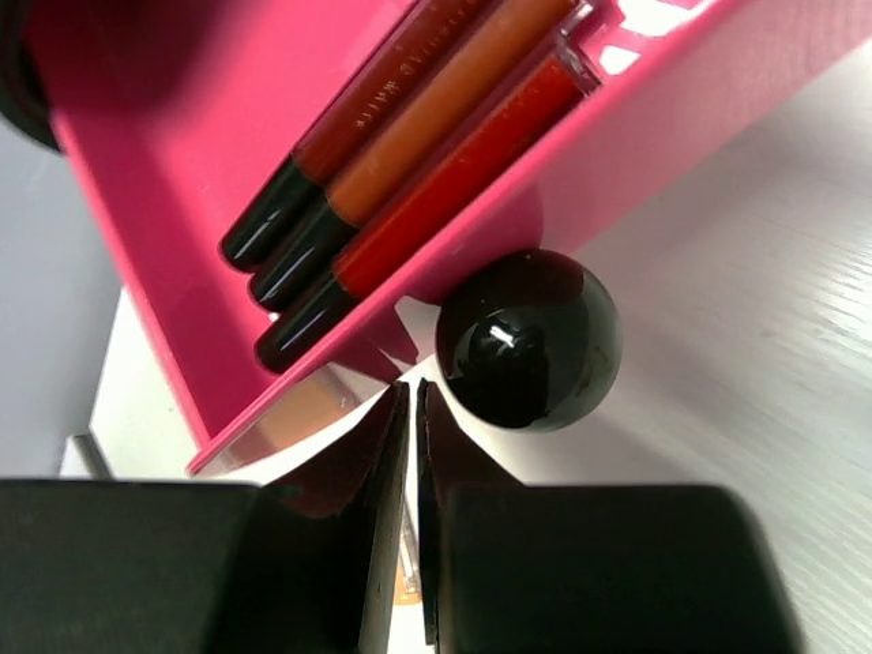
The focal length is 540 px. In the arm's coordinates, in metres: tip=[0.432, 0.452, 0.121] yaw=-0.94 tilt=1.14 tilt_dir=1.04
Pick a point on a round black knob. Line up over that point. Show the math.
Round black knob: pixel (527, 330)
Where the gripper would land: (413, 394)
Error right in the image ~ 0.051 m
Error up in the image ~ 0.014 m
Image right, in the arm's axes = (cos(yaw), sin(yaw)) = (cos(-0.94), sin(-0.94)) = (0.590, -0.808)
Image up, in the arm's axes = (-sin(yaw), cos(yaw)) = (0.808, 0.590)
Move = error right * image right + error up * image up = 0.051 * (0.590, -0.808) + 0.014 * (0.808, 0.590) = (0.041, -0.033) m
Goal = tip + move = (0.432, 0.452) + (0.041, -0.033) = (0.473, 0.419) m
Distance to move = sqrt(0.041**2 + (-0.033)**2) = 0.053 m
Lined up before moving (within 0.02 m)? 0.053 >= 0.02, so no
